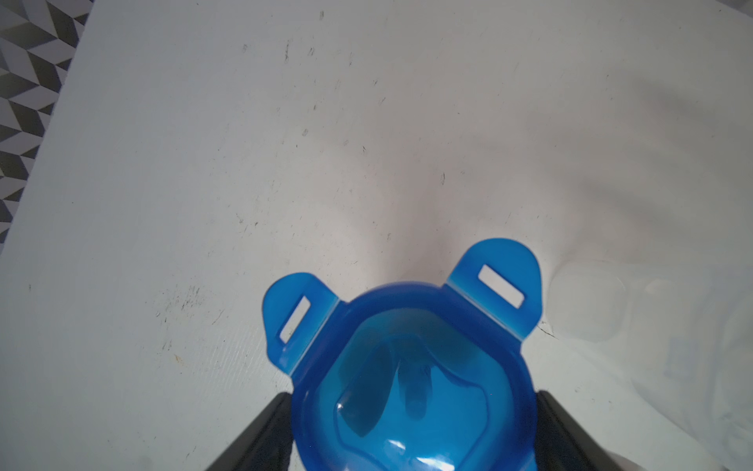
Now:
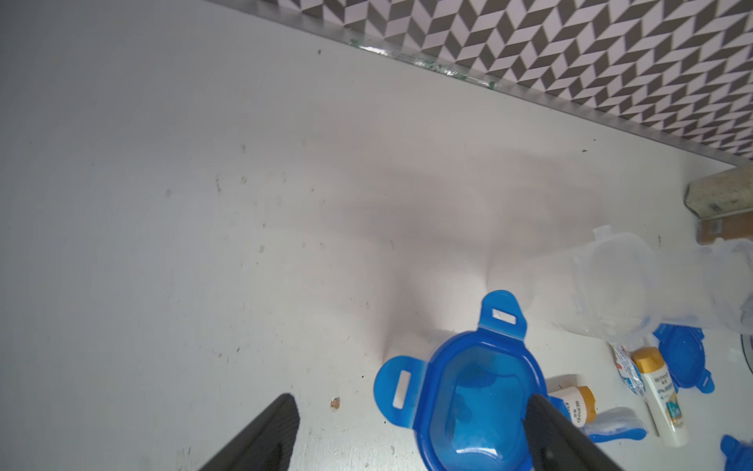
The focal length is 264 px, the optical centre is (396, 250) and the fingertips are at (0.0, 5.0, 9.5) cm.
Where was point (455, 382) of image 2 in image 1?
[376, 351]
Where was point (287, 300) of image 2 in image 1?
[311, 195]
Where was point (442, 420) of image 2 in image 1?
[339, 391]
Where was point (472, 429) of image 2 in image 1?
[388, 434]
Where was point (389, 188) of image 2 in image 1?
[468, 107]
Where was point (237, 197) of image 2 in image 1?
[301, 69]
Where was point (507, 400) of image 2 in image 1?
[456, 424]
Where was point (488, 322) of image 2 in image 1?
[466, 283]
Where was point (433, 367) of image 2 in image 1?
[344, 309]
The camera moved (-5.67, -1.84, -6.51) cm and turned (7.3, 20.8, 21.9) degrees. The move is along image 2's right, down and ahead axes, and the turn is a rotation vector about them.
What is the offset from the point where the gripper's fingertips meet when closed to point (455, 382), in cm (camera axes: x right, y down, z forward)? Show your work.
Match in image 1: (376, 351)
Lens distortion: small
Without the rotation = (376, 351) rotated by (-7.3, -20.8, -21.9) degrees = (324, 420)
Parallax in x = 324 - 455 = -131 px
Pixels from centre = 324 - 396 = -72 px
Depth = (focal length * move right - pixels from centre * move ahead) / parallax = (264 * (-5.67) - (-72) * (-6.51)) / (-131) = (-1496.88 - 468.72) / (-131) = -1965.6 / (-131) = 15.0 cm
Right of the camera: about 3.3 cm
Down from the camera: about 7.0 cm
Offset = (right, down, depth) - fingertips = (3.3, 7.0, 15.0) - (0.0, 5.0, 9.5) = (3.3, 2.0, 5.5) cm
Between the fingers? no
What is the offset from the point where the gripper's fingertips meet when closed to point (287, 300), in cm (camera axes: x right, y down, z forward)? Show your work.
Match in image 1: (311, 195)
Lens distortion: small
Without the rotation = (311, 195) rotated by (-7.3, -20.8, -21.9) degrees = (177, 284)
Parallax in x = 177 - 287 = -110 px
Pixels from centre = 177 - 396 = -219 px
Depth = (focal length * move right - pixels from centre * move ahead) / parallax = (264 * (-5.67) - (-219) * (-6.51)) / (-110) = (-1496.88 - 1425.69) / (-110) = -2922.57 / (-110) = 26.6 cm
Right of the camera: about -11.1 cm
Down from the camera: about 4.8 cm
Offset = (right, down, depth) - fingertips = (-11.1, 4.8, 26.6) - (0.0, 5.0, 9.5) = (-11.1, -0.2, 17.1) cm
Between the fingers? no
